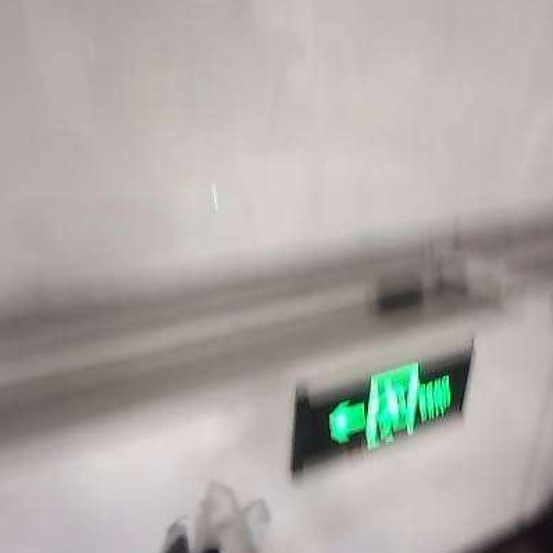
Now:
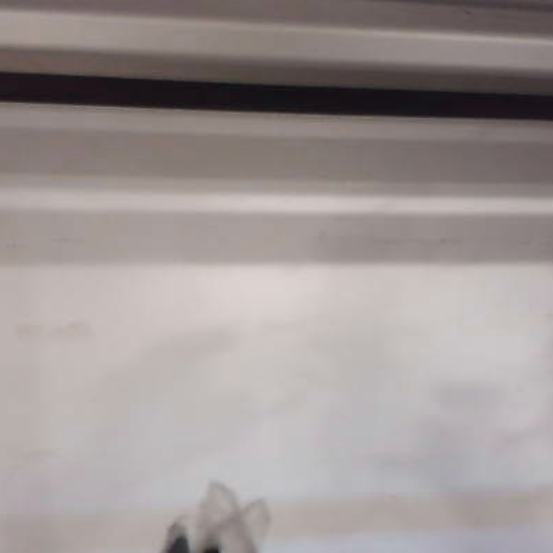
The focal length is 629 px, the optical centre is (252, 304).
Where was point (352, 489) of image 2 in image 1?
out of view
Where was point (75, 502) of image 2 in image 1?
out of view
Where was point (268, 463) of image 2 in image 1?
out of view
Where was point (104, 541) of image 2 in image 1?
out of view
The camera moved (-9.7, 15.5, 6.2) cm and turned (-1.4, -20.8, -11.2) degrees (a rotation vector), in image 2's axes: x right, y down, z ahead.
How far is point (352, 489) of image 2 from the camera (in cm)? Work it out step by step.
Same point in image 1: out of view, so can't triangulate
Depth ≈ 69.9 cm
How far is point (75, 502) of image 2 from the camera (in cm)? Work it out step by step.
Same point in image 1: out of view, so can't triangulate
Depth ≈ 63.0 cm
